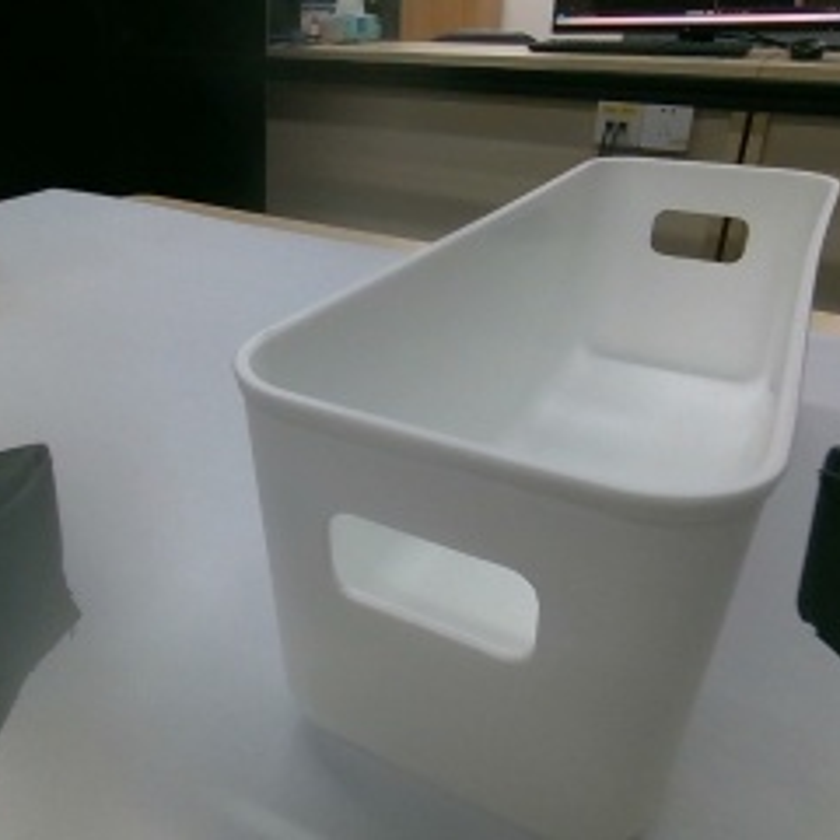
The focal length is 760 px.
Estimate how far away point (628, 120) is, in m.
1.39
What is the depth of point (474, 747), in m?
0.15
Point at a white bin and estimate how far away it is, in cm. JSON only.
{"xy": [523, 411], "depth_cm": 31.5}
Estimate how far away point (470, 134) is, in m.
1.58
